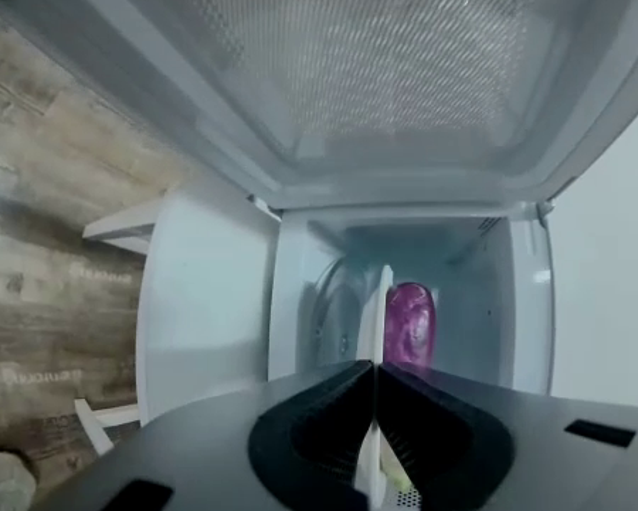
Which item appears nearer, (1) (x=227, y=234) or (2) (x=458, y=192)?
(2) (x=458, y=192)

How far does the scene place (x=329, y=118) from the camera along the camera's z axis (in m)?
0.10

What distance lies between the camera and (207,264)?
155 millimetres

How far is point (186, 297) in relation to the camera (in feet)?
0.45

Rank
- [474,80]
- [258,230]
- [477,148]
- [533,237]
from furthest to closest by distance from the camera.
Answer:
1. [258,230]
2. [533,237]
3. [477,148]
4. [474,80]

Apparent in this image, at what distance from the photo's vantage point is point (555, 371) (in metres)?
0.09

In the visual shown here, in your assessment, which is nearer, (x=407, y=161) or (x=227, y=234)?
(x=407, y=161)

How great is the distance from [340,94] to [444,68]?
4.4 centimetres

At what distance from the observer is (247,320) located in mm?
187

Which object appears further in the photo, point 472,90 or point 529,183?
point 529,183

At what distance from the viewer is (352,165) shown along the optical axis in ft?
0.42

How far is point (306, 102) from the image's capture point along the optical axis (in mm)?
88

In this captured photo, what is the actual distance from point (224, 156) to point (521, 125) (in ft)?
0.56

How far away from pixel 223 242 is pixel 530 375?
254mm

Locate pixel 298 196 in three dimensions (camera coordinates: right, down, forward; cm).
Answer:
(-1.8, -4.8, 17.6)

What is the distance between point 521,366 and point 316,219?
0.21 metres

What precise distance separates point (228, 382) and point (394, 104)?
21.6 centimetres

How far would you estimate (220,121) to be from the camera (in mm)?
102

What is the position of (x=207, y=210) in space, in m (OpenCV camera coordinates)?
(-0.082, -0.032, 0.154)

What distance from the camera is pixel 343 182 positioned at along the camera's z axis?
0.481ft

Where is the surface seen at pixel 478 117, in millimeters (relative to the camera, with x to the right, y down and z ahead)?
(69, -65, 70)

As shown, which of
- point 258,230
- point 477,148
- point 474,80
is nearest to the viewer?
point 474,80

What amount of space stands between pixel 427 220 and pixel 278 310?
152 millimetres
